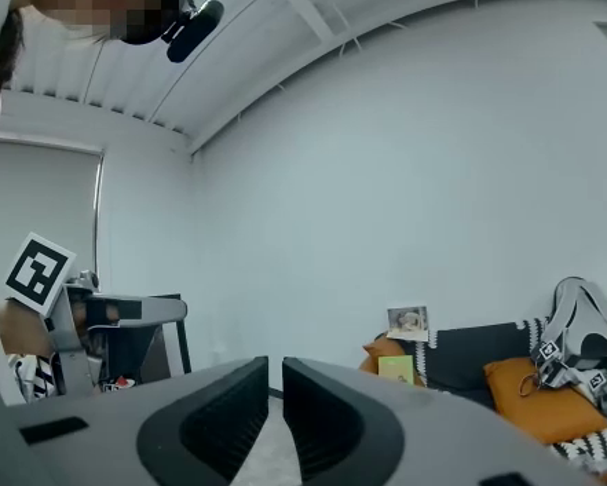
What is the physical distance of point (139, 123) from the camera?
1.736 m

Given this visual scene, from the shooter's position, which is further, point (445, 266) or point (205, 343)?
point (205, 343)

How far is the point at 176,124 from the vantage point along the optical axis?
6.484ft

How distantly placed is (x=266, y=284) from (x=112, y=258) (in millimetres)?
1399

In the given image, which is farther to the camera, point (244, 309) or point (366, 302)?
point (244, 309)

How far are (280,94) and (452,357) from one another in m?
2.260

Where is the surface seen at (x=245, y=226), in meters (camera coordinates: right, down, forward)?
(-0.503, -0.151, 1.776)

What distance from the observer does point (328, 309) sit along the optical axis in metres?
1.345

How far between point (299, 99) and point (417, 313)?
5.711 ft

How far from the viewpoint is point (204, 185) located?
7.066 ft

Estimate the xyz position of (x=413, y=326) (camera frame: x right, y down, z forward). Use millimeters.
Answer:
(626, 453, 1056)

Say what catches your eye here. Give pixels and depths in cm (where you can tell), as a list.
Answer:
- book (395, 369): 86.9 cm
- orange cushion (540, 397)

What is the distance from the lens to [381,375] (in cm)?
87.9

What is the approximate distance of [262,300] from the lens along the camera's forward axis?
1642mm

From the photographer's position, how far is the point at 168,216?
188.6 cm

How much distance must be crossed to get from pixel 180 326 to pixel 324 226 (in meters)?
1.191

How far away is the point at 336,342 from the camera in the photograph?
1.294 m

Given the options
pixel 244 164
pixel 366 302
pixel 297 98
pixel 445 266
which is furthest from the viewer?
pixel 244 164
